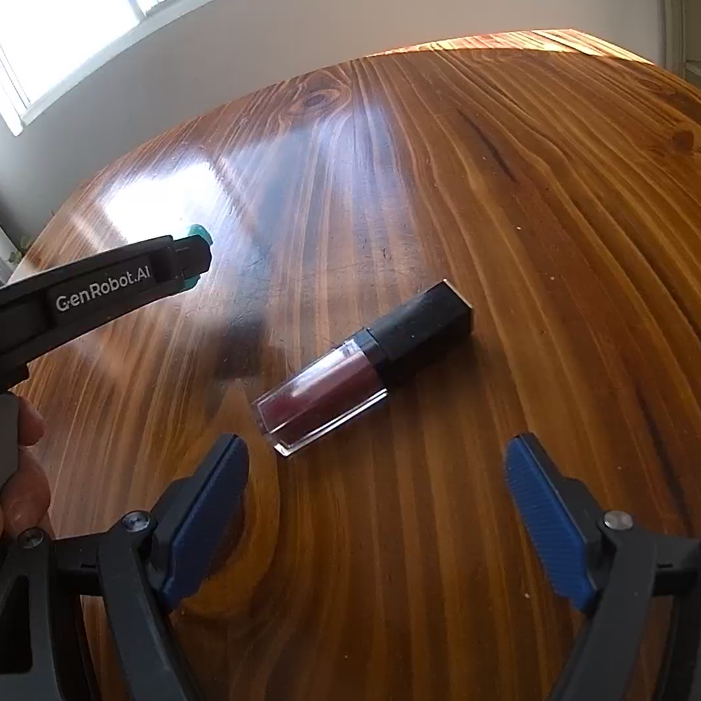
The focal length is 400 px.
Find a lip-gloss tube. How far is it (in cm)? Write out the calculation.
Pixel: (348, 380)
Edge pixels: (266, 435), (464, 301)
Size in the image = √((464 − 266)² + (435 − 301)²) = 239 px
Real size ≈ 8.9 cm
Distance from the camera = focal length × real size / size in the image = 400 × 8.9 / 239 = 14.9 cm
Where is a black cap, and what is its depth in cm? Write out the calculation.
Pixel: (417, 332)
Edge pixels: (372, 362), (464, 301)
Size in the image = √((464 − 372)² + (362 − 301)²) = 110 px
Real size ≈ 4.2 cm
Distance from the camera = focal length × real size / size in the image = 400 × 4.2 / 110 = 15.3 cm
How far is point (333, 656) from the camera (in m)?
0.10
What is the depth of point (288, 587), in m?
0.12
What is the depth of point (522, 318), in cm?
16.2
